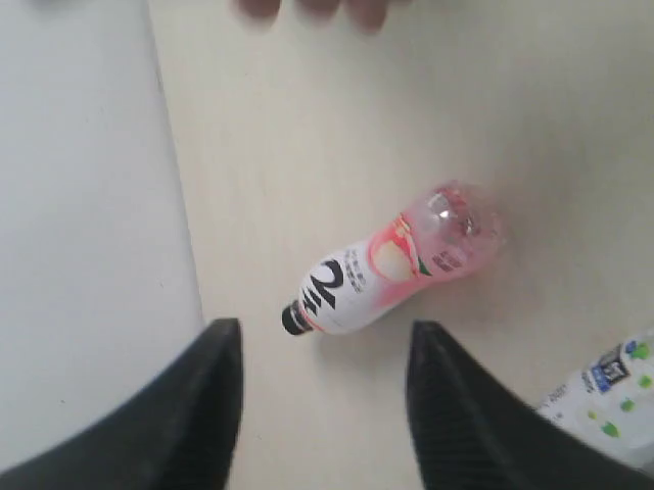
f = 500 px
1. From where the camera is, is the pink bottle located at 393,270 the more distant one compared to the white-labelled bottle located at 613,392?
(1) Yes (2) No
1
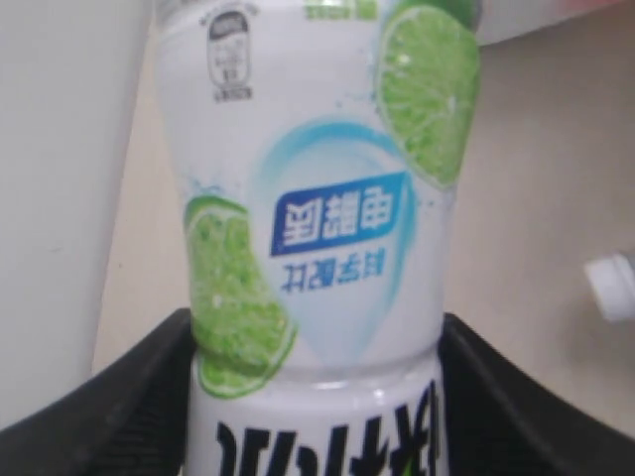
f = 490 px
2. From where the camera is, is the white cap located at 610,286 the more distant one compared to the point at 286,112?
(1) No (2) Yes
2
